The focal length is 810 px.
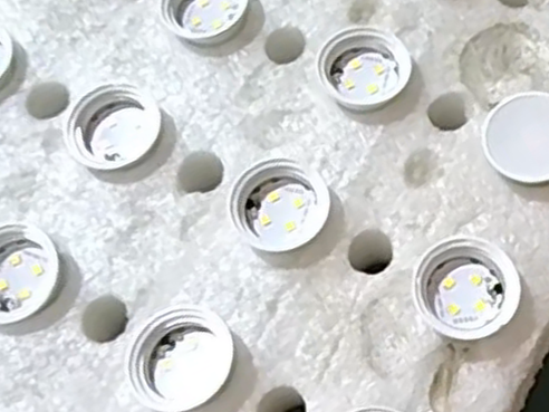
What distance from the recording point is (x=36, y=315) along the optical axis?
0.958 ft

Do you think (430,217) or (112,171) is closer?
(430,217)

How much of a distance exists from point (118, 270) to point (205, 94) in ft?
0.246

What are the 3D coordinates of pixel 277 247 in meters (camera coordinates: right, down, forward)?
(0.001, 0.014, 0.286)

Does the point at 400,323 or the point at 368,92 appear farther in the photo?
the point at 368,92

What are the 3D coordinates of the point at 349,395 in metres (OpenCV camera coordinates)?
(0.024, 0.061, 0.259)

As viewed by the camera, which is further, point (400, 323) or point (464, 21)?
point (464, 21)

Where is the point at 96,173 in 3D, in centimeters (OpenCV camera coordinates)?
(-6.4, -1.2, 31.2)

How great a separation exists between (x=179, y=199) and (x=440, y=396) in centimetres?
11.7

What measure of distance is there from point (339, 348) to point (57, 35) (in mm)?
174

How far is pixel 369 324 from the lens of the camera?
268 mm

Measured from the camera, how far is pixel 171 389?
0.888 ft

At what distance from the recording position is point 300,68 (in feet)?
1.036

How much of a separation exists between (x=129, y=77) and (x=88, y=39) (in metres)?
0.027

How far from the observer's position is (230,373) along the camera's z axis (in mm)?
270

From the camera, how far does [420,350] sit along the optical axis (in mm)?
263

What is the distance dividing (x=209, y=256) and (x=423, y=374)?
85mm

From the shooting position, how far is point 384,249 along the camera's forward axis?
0.278m

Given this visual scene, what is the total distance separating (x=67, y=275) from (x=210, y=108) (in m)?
0.079

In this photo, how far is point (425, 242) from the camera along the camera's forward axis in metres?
0.276

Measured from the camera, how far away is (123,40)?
336 mm
